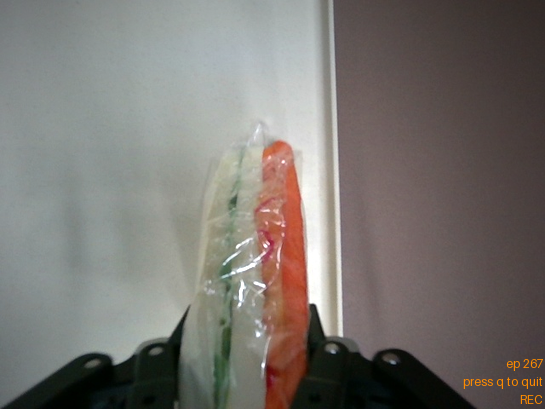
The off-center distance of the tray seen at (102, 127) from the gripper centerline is 95 millimetres to the left.
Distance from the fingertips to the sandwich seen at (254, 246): 44 millimetres.
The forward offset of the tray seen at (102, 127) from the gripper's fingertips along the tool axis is 53 millimetres.
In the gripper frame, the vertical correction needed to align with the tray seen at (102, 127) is 94 millimetres up.
